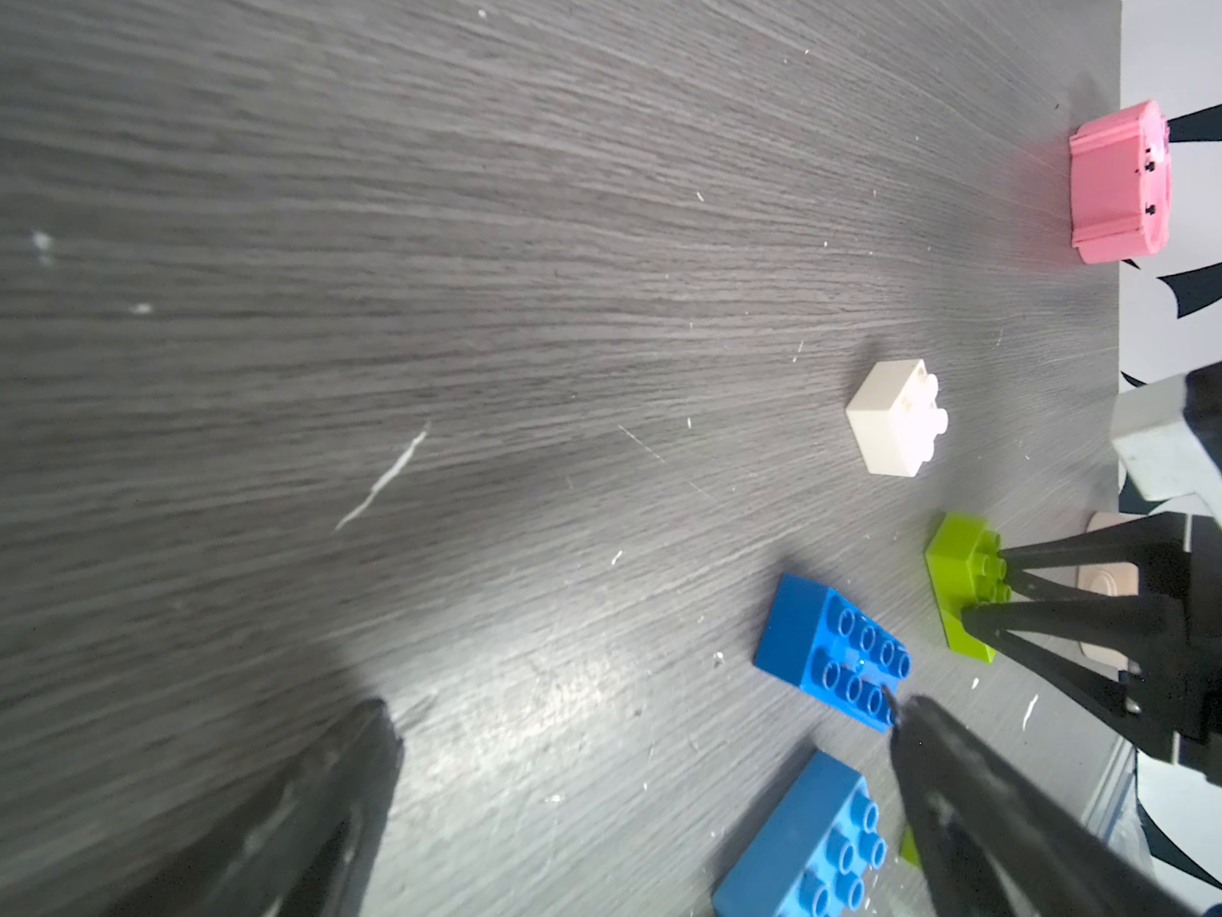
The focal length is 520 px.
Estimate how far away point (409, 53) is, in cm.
10.1
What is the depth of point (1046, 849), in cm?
6.2
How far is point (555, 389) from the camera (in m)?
0.123
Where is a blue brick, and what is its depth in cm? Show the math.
Location: (823, 645)
Opposite edges: (812, 695), (857, 611)
Apparent size = √((857 - 812)² + (695 - 611)²) = 95 px
Actual size ≈ 3.0 cm
Depth = focal length × actual size / apparent size = 520 × 3.0 / 95 = 16.4 cm
